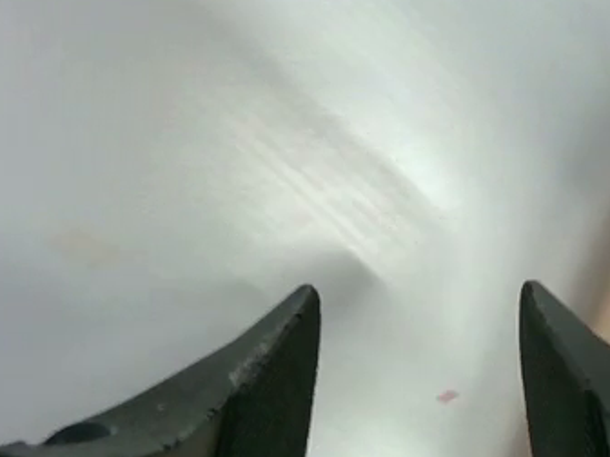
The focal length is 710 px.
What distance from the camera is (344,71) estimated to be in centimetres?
17.2

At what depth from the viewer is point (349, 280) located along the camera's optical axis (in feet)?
0.57

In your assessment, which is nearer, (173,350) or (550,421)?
(550,421)

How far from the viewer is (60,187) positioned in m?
0.15

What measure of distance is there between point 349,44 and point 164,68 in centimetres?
4.4

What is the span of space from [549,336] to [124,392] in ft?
0.30

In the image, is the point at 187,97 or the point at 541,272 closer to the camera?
the point at 187,97

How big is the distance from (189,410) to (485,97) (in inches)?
5.09

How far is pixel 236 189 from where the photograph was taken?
165 millimetres

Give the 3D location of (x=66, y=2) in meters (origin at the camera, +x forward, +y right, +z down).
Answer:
(0.151, -0.047, -0.046)

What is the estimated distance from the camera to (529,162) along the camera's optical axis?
0.630ft

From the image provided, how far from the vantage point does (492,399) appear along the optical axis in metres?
0.19

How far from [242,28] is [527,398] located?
0.331 ft

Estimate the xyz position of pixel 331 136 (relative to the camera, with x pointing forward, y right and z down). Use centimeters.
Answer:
(17.2, 0.7, -2.2)

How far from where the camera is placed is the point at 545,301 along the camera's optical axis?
0.13 metres

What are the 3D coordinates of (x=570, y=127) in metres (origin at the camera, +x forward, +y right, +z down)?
(0.197, 0.077, -0.029)

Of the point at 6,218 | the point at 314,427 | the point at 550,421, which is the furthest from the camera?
the point at 314,427

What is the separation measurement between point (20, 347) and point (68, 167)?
0.04 m

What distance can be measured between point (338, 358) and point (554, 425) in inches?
2.99

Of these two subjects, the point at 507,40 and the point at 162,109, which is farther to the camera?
the point at 507,40

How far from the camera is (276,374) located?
0.356 feet

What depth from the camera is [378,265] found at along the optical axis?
17.8cm

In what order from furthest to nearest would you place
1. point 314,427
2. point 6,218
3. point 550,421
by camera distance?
point 314,427 > point 6,218 > point 550,421
